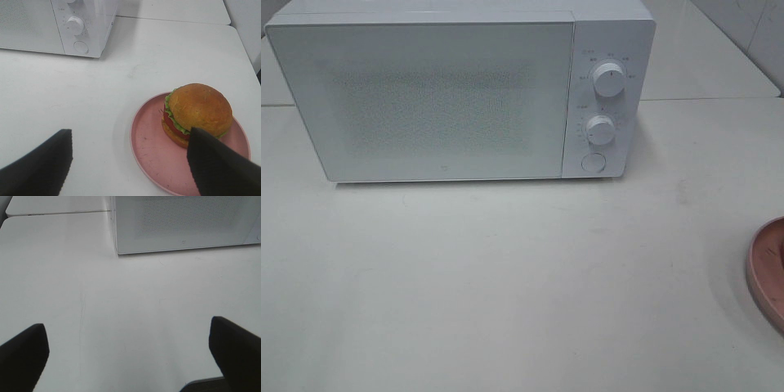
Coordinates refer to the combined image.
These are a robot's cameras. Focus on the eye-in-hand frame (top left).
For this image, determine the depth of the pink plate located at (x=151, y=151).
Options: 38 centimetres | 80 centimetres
38 centimetres
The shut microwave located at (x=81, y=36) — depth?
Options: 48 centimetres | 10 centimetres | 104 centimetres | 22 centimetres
48 centimetres
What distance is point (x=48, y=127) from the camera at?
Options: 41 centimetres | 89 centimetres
41 centimetres
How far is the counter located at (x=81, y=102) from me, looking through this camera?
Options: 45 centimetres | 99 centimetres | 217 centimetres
45 centimetres
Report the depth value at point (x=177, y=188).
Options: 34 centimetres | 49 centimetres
34 centimetres
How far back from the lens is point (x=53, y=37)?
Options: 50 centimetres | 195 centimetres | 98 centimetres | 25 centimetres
50 centimetres
